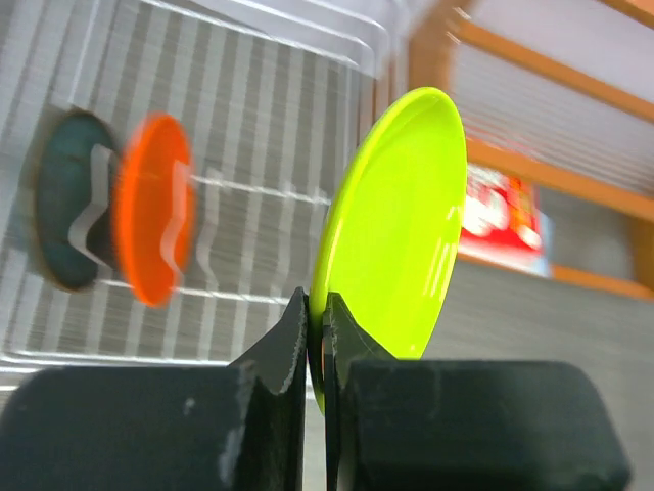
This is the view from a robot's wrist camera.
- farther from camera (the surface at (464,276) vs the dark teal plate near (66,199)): The surface at (464,276).
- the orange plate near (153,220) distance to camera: 31.0 cm.
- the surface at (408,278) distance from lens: 22.1 cm.
